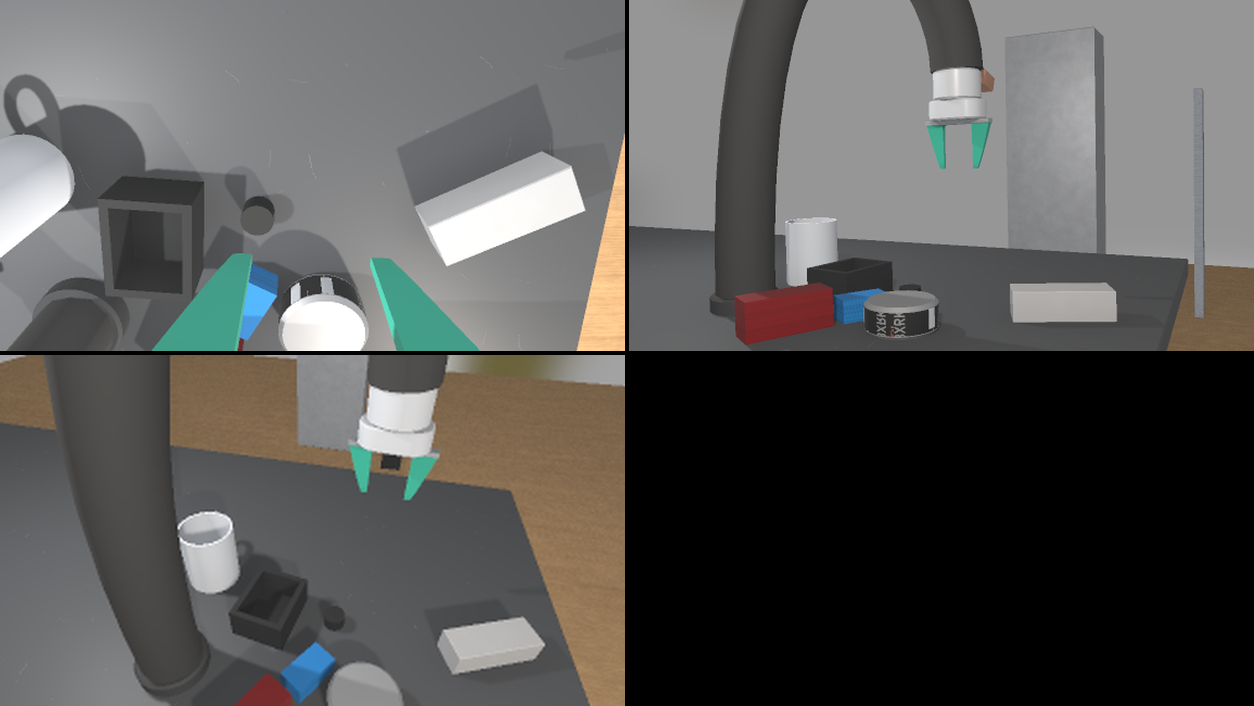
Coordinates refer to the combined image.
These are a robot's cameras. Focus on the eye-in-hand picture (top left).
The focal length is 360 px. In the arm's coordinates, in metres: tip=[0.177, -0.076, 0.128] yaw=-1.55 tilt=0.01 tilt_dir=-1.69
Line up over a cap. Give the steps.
Cap: at (258, 216)
Spot straight below the gripper: (299, 130)
Gap right in the image ~ -0.036 m
Gap up in the image ~ -0.073 m
Image right, in the arm's axes = (cos(yaw), sin(yaw)) = (cos(-1.55), sin(-1.55)) = (0.021, -1.000)
Image up, in the arm's axes = (-sin(yaw), cos(yaw)) = (1.000, 0.021)
Move = gap right * image right + gap up * image up = -0.036 * (0.021, -1.000) + (-0.073) * (1.000, 0.021) = (-0.074, 0.034) m
New position = tip + move = (0.177, -0.076) + (-0.074, 0.034) = (0.103, -0.042) m
Length of the move = sqrt((-0.074)**2 + 0.034**2) = 0.081 m
Already lined up (within 0.02 m)? 0.081 >= 0.02, so no
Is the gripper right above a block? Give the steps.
Block: at (258, 298)
Spot straight below the gripper: (299, 130)
Gap right in the image ~ -0.035 m
Gap up in the image ~ -0.154 m
Image right, in the arm's axes = (cos(yaw), sin(yaw)) = (cos(-1.55), sin(-1.55)) = (0.021, -1.000)
Image up, in the arm's axes = (-sin(yaw), cos(yaw)) = (1.000, 0.021)
Move = gap right * image right + gap up * image up = -0.035 * (0.021, -1.000) + (-0.154) * (1.000, 0.021) = (-0.155, 0.032) m
New position = tip + move = (0.177, -0.076) + (-0.155, 0.032) = (0.022, -0.044) m
Length of the move = sqrt((-0.155)**2 + 0.032**2) = 0.158 m
Lined up (within 0.02 m)? 0.158 >= 0.02, so no
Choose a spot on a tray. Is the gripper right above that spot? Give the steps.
Tray: at (152, 237)
Spot straight below the gripper: (299, 130)
Gap right in the image ~ -0.137 m
Gap up in the image ~ -0.109 m
Image right, in the arm's axes = (cos(yaw), sin(yaw)) = (cos(-1.55), sin(-1.55)) = (0.021, -1.000)
Image up, in the arm's axes = (-sin(yaw), cos(yaw)) = (1.000, 0.021)
Move = gap right * image right + gap up * image up = -0.137 * (0.021, -1.000) + (-0.109) * (1.000, 0.021) = (-0.112, 0.135) m
New position = tip + move = (0.177, -0.076) + (-0.112, 0.135) = (0.065, 0.059) m
Length of the move = sqrt((-0.112)**2 + 0.135**2) = 0.175 m
Lined up (within 0.02 m)? 0.175 >= 0.02, so no
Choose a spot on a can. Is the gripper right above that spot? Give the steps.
Can: at (322, 315)
Spot straight below the gripper: (299, 130)
Gap right in the image ~ 0.025 m
Gap up in the image ~ -0.166 m
Image right, in the arm's axes = (cos(yaw), sin(yaw)) = (cos(-1.55), sin(-1.55)) = (0.021, -1.000)
Image up, in the arm's axes = (-sin(yaw), cos(yaw)) = (1.000, 0.021)
Move = gap right * image right + gap up * image up = 0.025 * (0.021, -1.000) + (-0.166) * (1.000, 0.021) = (-0.165, -0.028) m
New position = tip + move = (0.177, -0.076) + (-0.165, -0.028) = (0.012, -0.104) m
Length of the move = sqrt((-0.165)**2 + (-0.028)**2) = 0.167 m
Lined up (within 0.02 m)? 0.167 >= 0.02, so no
